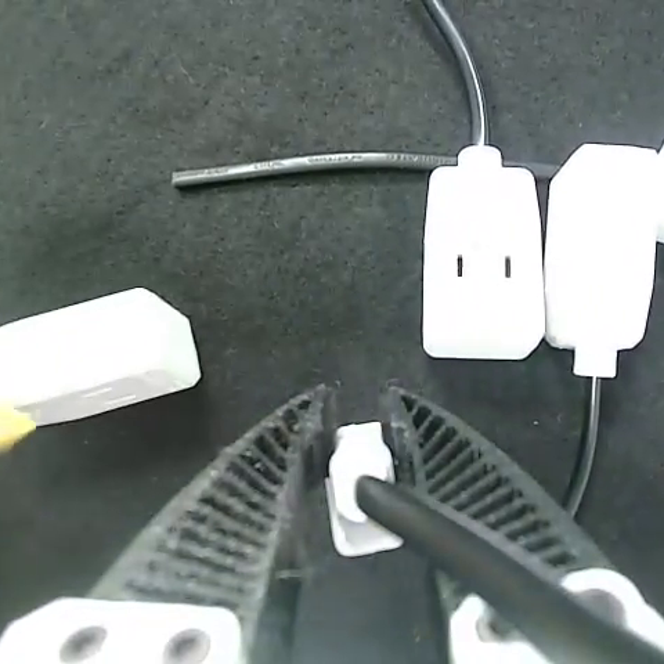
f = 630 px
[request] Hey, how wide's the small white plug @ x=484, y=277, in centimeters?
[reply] 2.9 centimeters
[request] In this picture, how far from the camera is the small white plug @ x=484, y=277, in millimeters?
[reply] 155 millimeters
